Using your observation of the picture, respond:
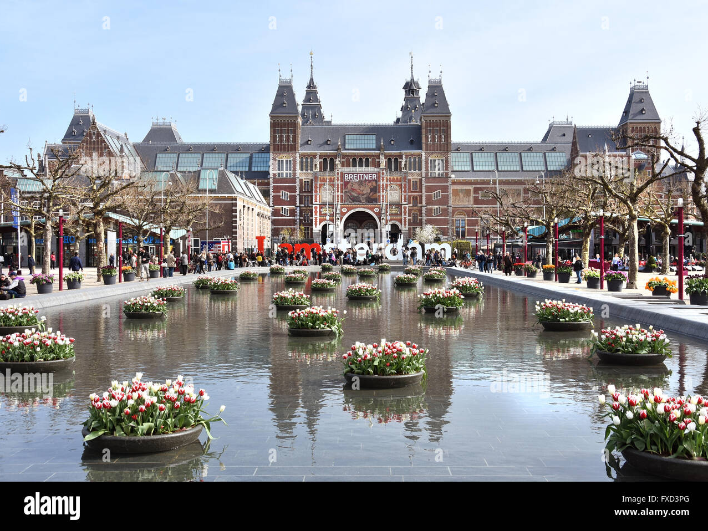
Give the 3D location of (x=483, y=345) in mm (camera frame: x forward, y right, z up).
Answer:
(11632, 2310, -1417)

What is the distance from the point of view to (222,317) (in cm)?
1615

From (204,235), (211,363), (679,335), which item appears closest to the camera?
(211,363)

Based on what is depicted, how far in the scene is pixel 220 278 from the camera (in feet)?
83.3

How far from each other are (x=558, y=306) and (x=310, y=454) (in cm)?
893

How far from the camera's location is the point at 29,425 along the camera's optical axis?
6324 millimetres

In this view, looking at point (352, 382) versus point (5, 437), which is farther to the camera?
point (352, 382)

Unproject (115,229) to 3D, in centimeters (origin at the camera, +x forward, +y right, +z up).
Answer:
(4941, -1800, 270)

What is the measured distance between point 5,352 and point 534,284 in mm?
22495

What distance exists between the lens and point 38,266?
5188 centimetres

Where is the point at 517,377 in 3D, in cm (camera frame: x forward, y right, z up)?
(869, 217, -149)

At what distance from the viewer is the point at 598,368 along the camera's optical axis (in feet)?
30.1

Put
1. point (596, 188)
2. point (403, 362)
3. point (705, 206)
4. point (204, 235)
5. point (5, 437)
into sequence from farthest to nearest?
point (204, 235) > point (596, 188) > point (705, 206) > point (403, 362) > point (5, 437)

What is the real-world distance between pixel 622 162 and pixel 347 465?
34164mm

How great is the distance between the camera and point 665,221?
31.2 metres

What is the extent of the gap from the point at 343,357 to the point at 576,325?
688 centimetres

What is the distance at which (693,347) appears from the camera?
11243mm

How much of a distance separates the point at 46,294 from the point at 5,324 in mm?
9114

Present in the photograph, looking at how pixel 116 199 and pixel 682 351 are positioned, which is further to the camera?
pixel 116 199

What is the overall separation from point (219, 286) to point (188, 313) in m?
7.41

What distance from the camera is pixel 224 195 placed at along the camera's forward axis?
69.1m

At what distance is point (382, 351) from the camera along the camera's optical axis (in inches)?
312

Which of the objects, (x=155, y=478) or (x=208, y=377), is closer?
(x=155, y=478)
